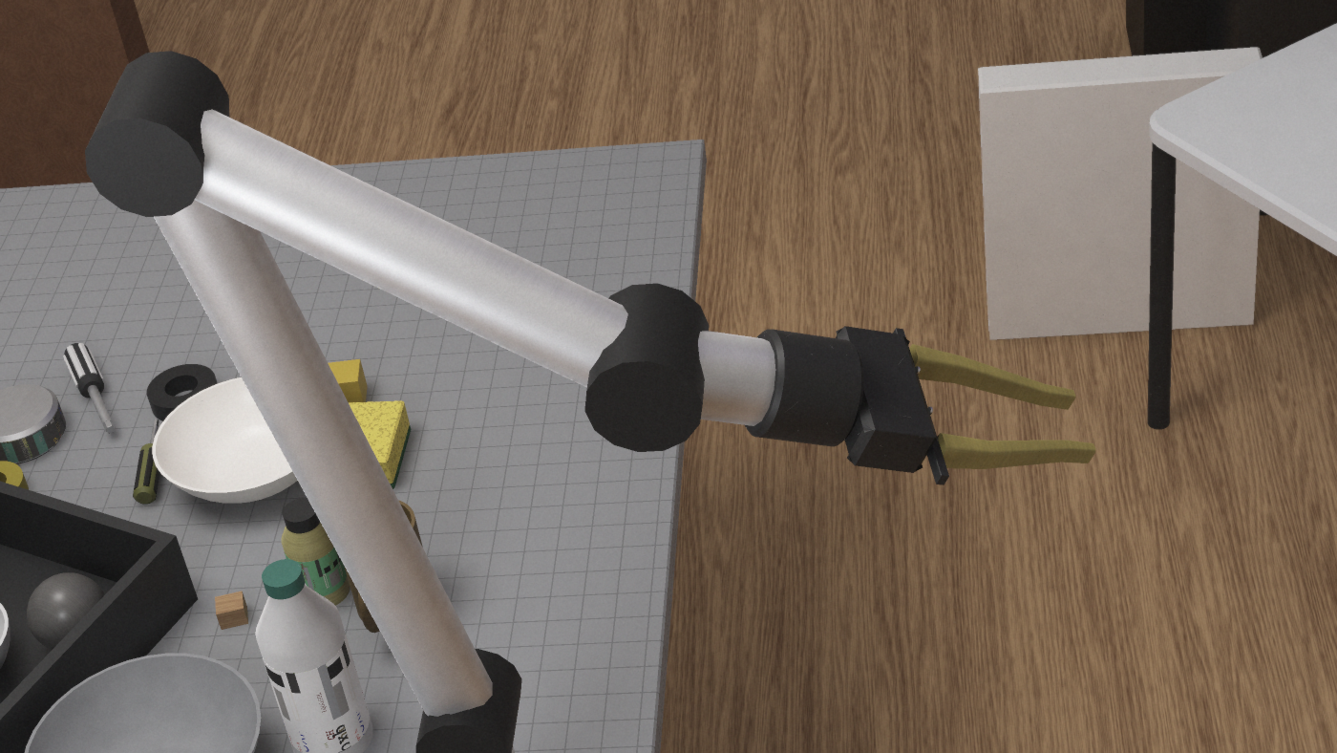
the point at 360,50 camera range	3.90 meters
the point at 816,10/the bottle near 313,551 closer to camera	the bottle near 313,551
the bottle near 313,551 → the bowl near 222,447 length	0.26 meters
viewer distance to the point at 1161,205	2.66 meters
